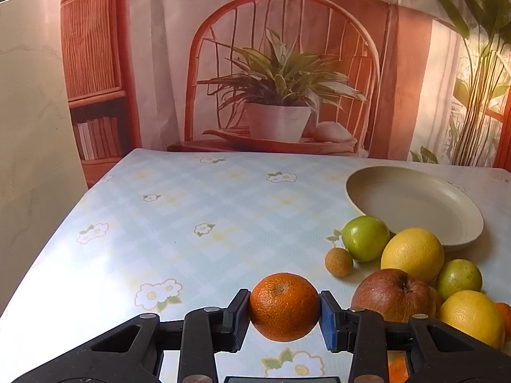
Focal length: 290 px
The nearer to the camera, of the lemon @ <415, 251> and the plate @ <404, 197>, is the lemon.
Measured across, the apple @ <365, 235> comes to 0.04m.
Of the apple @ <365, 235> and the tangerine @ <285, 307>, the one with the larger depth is the apple.
